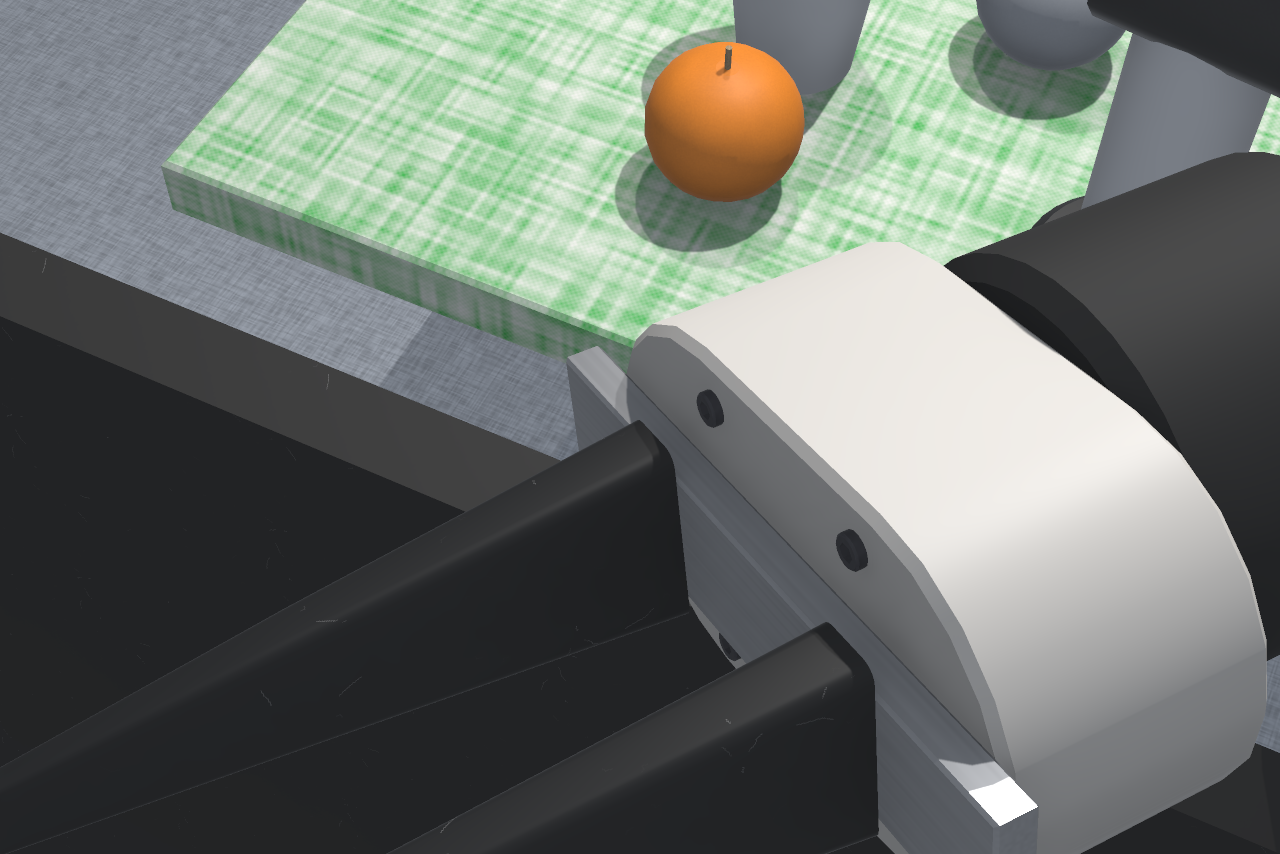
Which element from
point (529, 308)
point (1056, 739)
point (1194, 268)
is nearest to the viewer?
point (1056, 739)

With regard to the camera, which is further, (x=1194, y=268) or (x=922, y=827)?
(x=1194, y=268)

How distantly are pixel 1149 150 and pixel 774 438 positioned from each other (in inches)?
16.68

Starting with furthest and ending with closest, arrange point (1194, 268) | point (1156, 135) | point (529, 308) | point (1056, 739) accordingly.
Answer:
point (529, 308)
point (1156, 135)
point (1194, 268)
point (1056, 739)

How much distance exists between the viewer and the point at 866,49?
811mm

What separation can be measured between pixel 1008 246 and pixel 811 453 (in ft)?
0.157

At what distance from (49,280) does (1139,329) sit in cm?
27.1

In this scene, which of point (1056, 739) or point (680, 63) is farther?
point (680, 63)

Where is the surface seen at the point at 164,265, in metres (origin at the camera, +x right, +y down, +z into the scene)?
(-0.483, -0.164, 1.925)

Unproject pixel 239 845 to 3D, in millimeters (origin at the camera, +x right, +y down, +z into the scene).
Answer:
(-134, 140, 635)

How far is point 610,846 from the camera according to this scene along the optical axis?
213mm

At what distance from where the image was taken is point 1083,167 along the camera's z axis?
77.1 cm

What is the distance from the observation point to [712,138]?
71.5 centimetres

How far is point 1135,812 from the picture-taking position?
226 mm

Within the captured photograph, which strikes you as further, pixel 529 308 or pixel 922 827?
pixel 529 308

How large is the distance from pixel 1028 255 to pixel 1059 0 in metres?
0.540

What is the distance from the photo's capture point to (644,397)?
10.61 inches

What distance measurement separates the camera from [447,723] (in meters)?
0.476

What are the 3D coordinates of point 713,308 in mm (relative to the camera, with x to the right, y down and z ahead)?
(10, -16, 259)

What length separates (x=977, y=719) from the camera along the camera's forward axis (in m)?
0.210

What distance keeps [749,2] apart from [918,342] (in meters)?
0.541

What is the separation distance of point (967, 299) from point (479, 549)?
72 mm

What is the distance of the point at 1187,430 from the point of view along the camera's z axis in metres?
0.231
